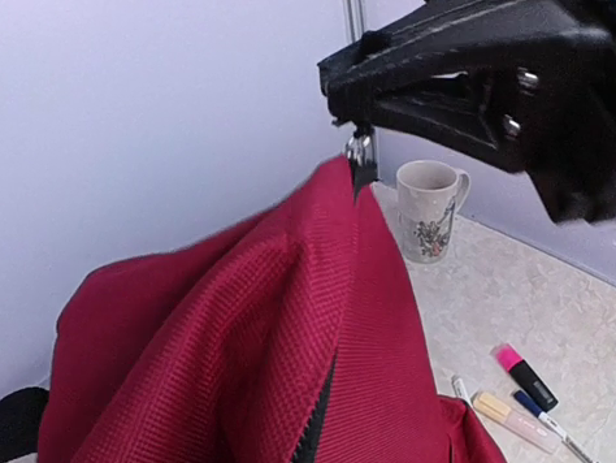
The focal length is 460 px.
Lengthwise, the mug @ (443, 197) comes in at around 6.1in.
The depth at the mug @ (443, 197) is 23.7in.
